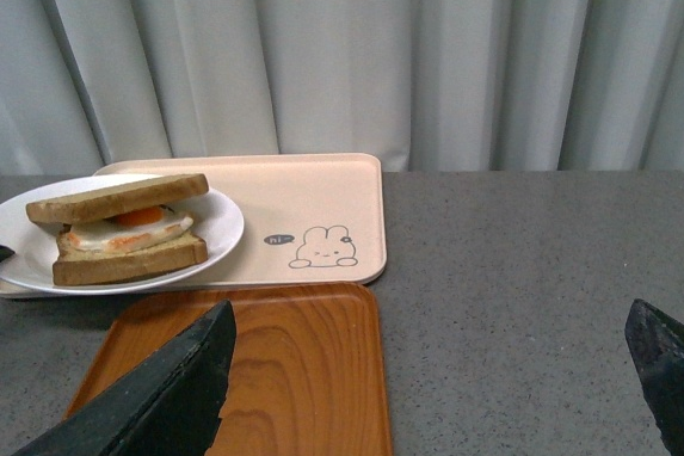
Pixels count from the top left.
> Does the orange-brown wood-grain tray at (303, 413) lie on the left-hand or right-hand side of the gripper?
The orange-brown wood-grain tray at (303, 413)? left.
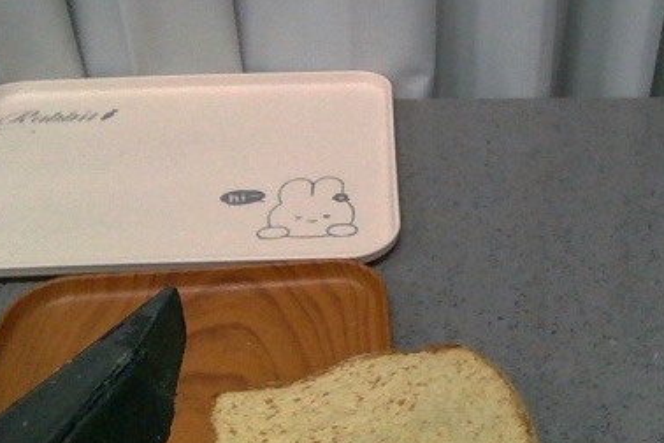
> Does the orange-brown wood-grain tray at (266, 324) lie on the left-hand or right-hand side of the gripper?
The orange-brown wood-grain tray at (266, 324)? left.
